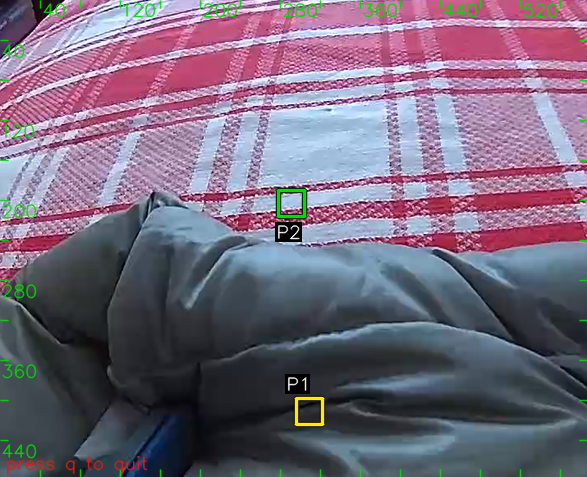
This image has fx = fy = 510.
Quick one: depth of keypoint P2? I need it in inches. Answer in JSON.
{"value_in": 6.2}
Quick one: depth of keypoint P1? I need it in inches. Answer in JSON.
{"value_in": 3.6}
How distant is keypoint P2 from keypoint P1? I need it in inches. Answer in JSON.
{"value_in": 3.1}
